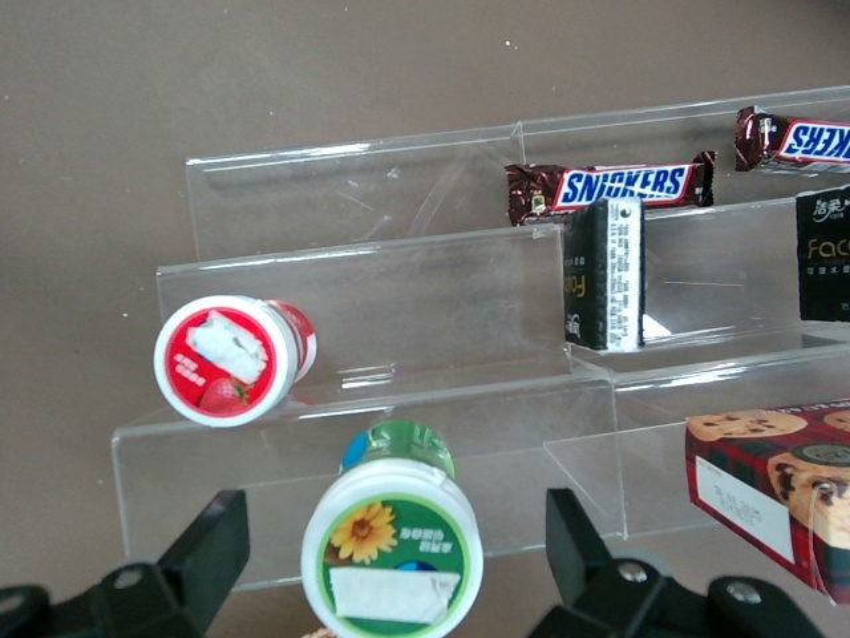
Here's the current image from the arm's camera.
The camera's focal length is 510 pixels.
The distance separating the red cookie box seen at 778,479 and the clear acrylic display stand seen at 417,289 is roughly 19.1 cm.
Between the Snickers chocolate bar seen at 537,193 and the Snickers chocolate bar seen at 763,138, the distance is 16.1 cm.
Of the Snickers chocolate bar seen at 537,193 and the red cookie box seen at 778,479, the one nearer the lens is the red cookie box.
